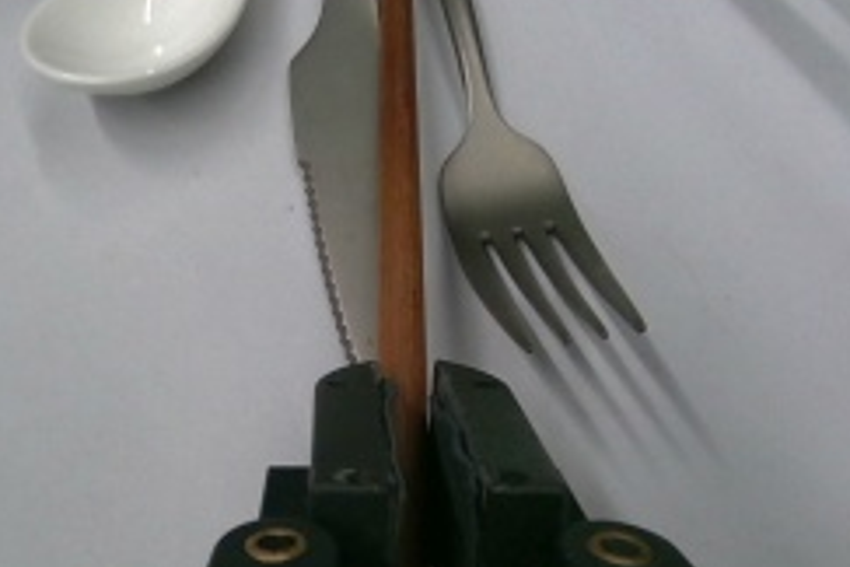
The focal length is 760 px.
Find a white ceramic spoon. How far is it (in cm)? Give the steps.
Pixel: (131, 26)
Edges: (29, 21), (236, 21)
Size in the image = 236 - 29 = 207 px
True size ≈ 4.3 cm
Distance from the camera = focal length * true size / size in the image = 760 * 4.3 / 207 = 15.8 cm
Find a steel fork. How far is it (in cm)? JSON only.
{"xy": [512, 218], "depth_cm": 14.1}
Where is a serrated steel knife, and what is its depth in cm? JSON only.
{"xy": [337, 61], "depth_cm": 15.9}
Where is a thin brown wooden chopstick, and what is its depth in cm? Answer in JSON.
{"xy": [404, 348], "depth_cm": 9.4}
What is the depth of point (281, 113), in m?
0.16
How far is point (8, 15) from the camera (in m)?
0.18
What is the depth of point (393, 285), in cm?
9.8
